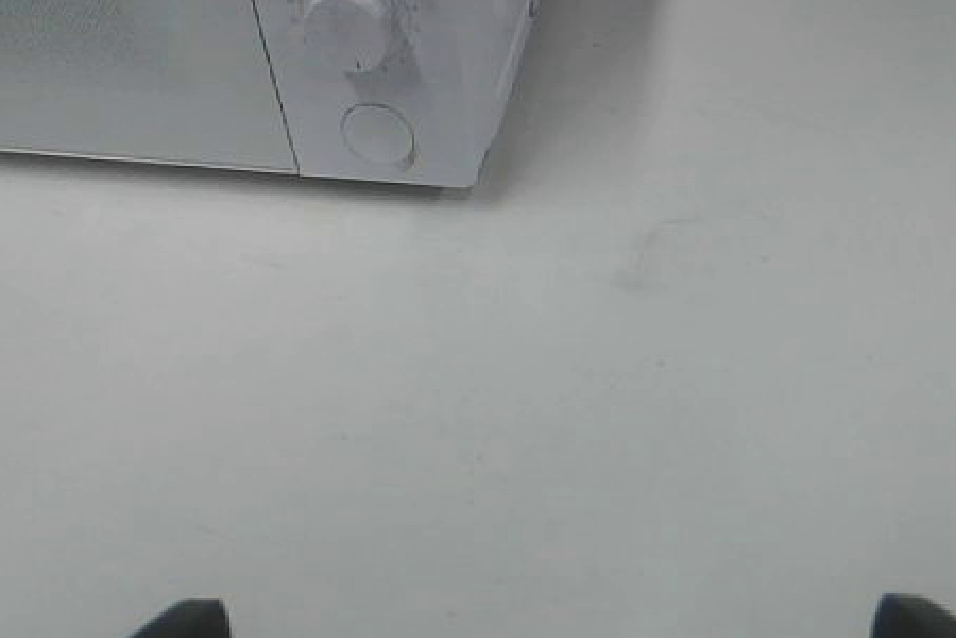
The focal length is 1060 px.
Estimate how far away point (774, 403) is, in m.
0.452
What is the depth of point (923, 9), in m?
0.640
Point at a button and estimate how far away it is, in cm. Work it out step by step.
Position in the image: (379, 132)
Edges: (342, 128), (415, 141)
Span in the image = sqrt((415 - 342)^2 + (141 - 128)^2) = 74 px
Actual span ≈ 3.6 cm
Depth = focal length * actual span / span in the image = 1060 * 3.6 / 74 = 51.6 cm
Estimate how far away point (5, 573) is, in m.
0.415
